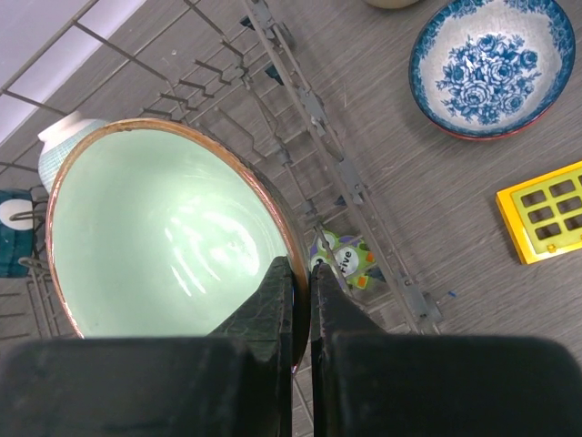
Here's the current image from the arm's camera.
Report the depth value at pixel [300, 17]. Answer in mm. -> 458 millimeters or so.
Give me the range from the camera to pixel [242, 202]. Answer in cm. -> I'd estimate 17 centimeters.
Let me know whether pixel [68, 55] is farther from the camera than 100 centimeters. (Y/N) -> N
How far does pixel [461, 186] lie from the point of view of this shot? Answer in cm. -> Around 36 centimeters.
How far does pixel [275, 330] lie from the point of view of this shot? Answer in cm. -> Depth: 8 centimeters.
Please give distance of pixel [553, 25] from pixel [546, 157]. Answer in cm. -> Looks like 11 centimeters.
